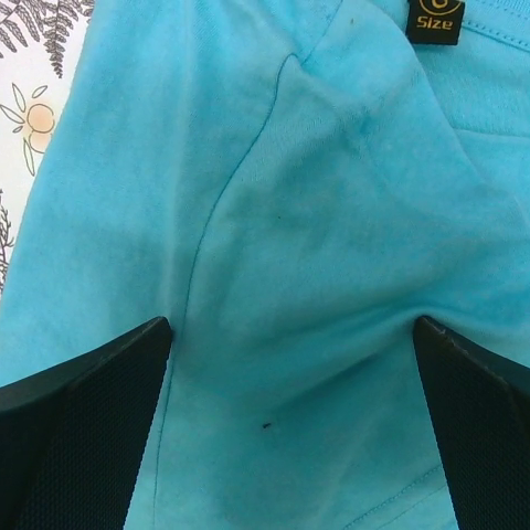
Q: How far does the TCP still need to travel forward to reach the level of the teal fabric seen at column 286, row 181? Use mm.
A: 33 millimeters
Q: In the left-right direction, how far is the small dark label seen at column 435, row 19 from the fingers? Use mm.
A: 45 millimeters right
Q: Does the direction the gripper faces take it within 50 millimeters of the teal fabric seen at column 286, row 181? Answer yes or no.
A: yes
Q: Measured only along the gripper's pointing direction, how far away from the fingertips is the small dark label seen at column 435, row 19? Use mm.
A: 66 millimeters
